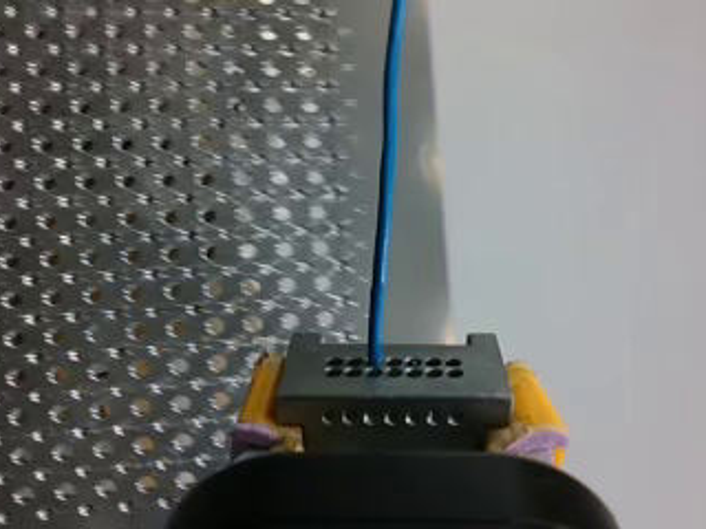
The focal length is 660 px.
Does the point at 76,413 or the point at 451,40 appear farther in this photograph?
the point at 451,40

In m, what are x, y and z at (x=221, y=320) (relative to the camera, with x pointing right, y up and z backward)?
(-0.071, -0.031, -0.363)

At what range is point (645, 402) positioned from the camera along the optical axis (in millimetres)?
387

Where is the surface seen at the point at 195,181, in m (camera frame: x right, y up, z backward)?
(-0.085, 0.045, -0.367)

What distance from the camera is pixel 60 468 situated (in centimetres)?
34.9

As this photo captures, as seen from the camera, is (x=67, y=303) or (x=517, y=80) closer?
(x=67, y=303)

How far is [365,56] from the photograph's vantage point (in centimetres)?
38.2

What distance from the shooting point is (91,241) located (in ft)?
1.177

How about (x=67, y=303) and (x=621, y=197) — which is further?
(x=621, y=197)

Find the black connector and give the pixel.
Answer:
(391,386)

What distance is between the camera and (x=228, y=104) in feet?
1.220

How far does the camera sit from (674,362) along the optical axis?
39.1cm

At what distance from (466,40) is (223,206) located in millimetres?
171

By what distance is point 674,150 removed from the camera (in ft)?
1.314

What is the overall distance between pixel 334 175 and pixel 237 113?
62mm

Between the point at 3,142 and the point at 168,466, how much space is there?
0.624ft

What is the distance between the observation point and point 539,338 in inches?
15.06

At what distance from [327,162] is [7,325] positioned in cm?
18.7
